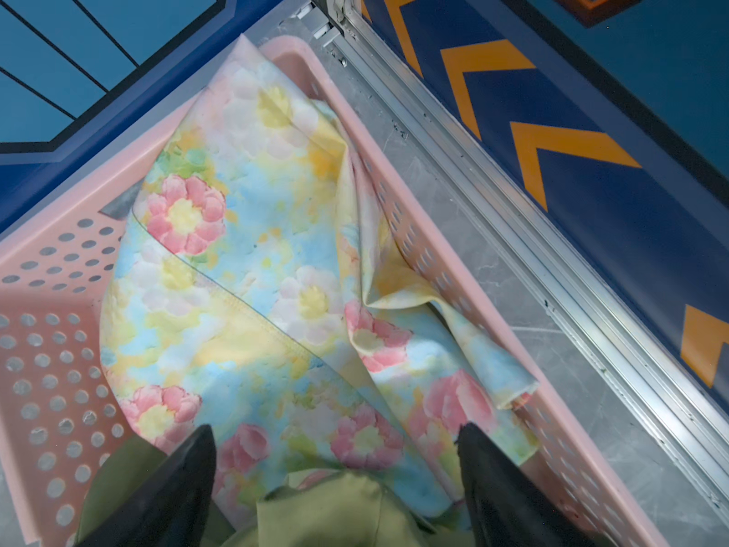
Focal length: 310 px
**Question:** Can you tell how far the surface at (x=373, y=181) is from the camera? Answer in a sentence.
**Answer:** The depth is 7.2 in.

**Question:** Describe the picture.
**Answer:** A pink plastic basket holding floral and olive green fabric sits on a gray floor beside a metal track and blue panels, with two dark gripper fingers at the bottom edge.

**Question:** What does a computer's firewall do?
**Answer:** Filters network traffic

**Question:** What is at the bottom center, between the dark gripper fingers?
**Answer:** It is a piece of olive green fabric.

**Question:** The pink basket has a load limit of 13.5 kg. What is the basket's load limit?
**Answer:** The basket's load limit is 13.5 kg.

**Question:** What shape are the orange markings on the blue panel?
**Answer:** Chevrons, like arrowheads

